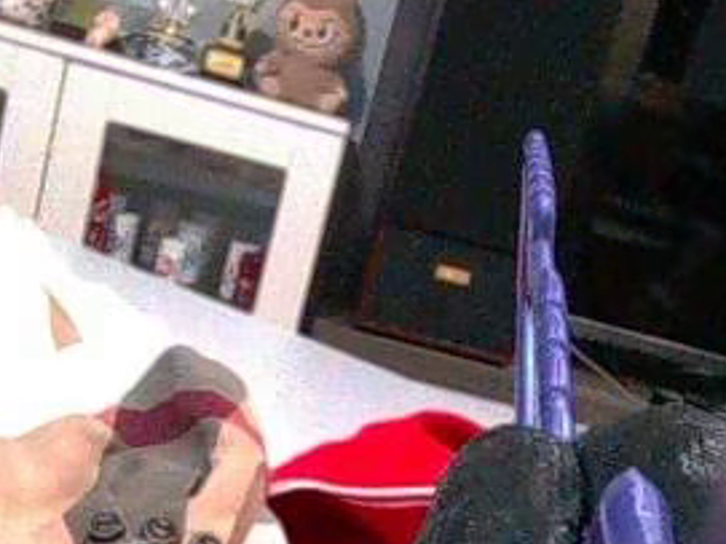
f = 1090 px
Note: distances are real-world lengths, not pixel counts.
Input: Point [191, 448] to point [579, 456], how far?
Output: roughly 288 millimeters
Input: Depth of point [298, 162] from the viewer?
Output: roughly 1490 millimeters
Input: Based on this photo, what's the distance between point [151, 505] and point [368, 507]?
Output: roughly 99 millimeters
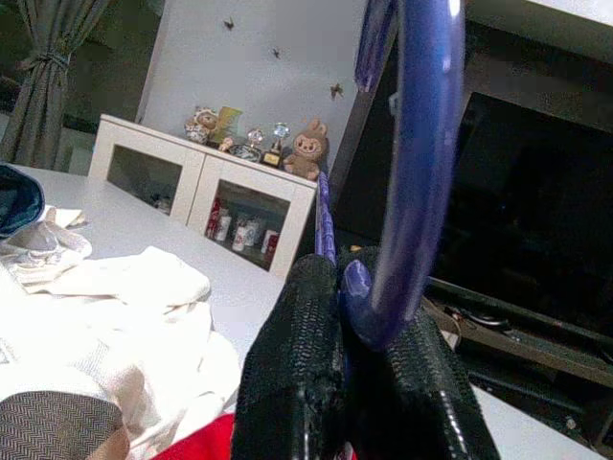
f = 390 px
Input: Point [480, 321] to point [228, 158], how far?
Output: roughly 996 millimeters
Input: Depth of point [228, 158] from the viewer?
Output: roughly 1250 millimeters
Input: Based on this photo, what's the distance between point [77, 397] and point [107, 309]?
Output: roughly 233 millimeters
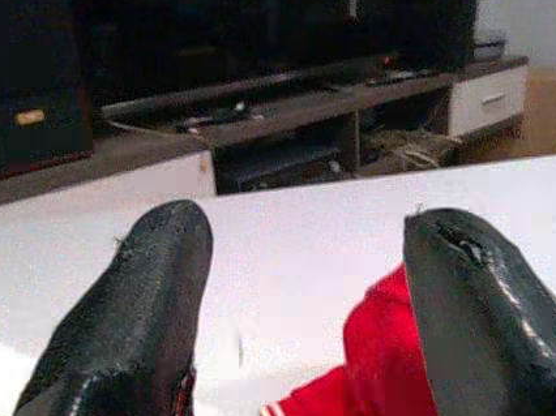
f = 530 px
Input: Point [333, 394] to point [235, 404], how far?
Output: roughly 74 millimeters
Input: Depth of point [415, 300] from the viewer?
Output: roughly 97 millimeters
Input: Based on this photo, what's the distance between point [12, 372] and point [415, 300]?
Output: roughly 274 millimeters
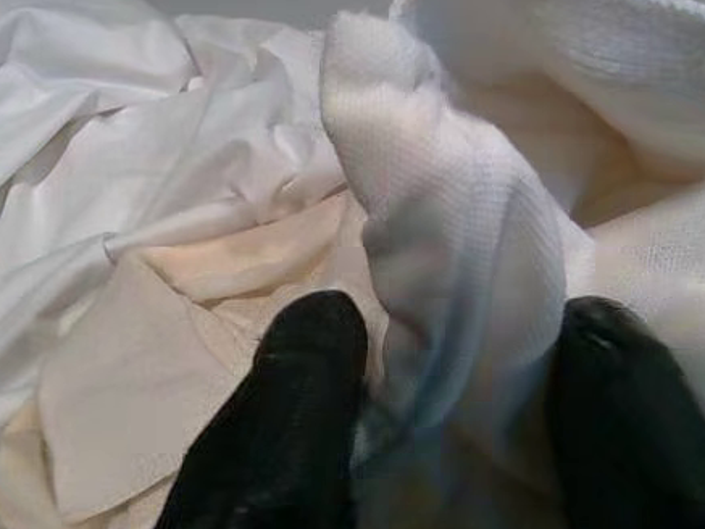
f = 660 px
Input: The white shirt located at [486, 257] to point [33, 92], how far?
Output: roughly 283 millimeters
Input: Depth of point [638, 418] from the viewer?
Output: roughly 66 millimeters
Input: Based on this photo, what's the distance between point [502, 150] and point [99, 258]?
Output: roughly 172 millimeters
